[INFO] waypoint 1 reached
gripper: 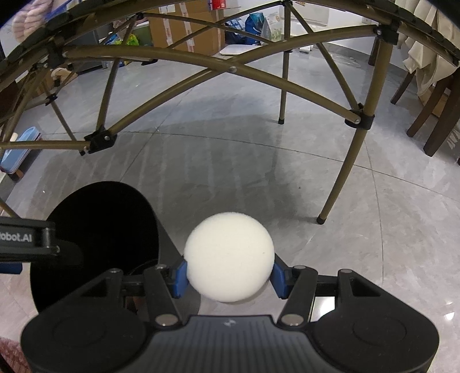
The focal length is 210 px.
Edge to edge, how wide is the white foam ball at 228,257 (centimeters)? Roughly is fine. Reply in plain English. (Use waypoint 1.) Close to 5cm.
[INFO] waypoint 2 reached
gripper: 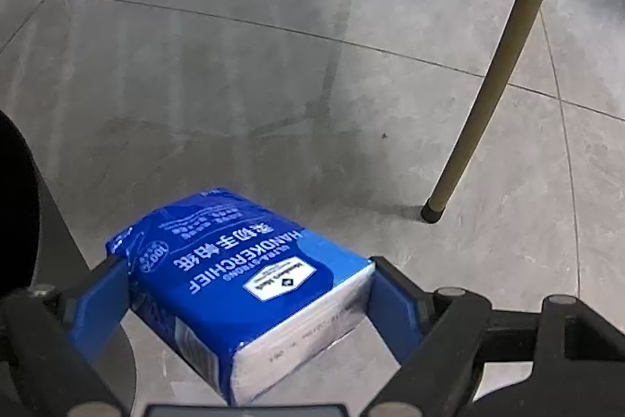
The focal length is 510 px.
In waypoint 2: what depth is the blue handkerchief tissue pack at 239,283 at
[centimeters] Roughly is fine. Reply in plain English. 12cm.
